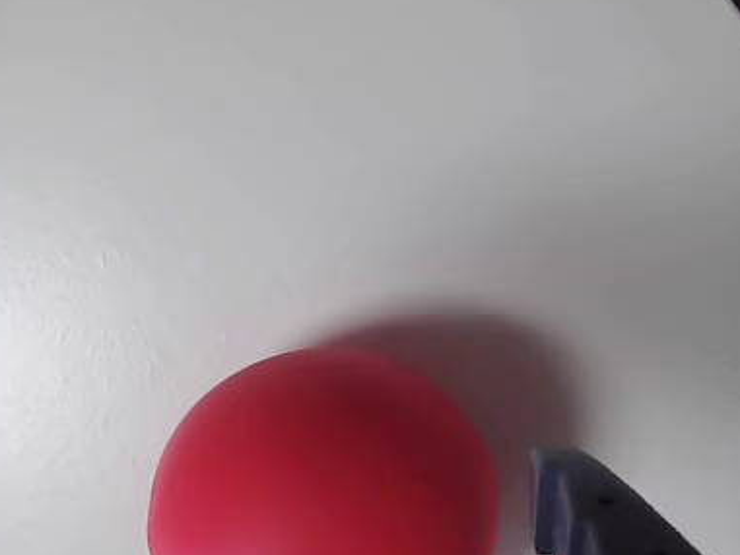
**Find the ball. Give the pixel, then the depth in centimeters. (Use None if it's out of view.)**
(321, 513), 15.9 cm

